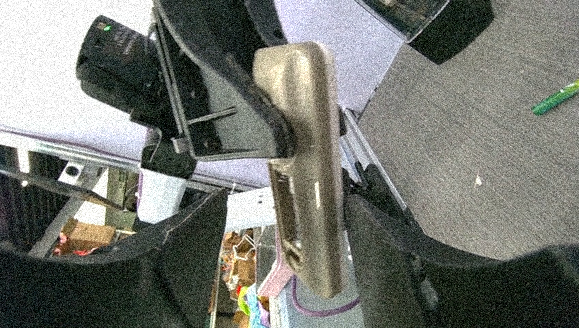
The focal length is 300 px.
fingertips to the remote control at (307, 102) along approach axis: 1.2 cm
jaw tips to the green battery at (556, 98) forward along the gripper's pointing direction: 14.1 cm
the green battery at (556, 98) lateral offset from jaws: Right: 25.1 cm
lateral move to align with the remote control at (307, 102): Right: 1.0 cm
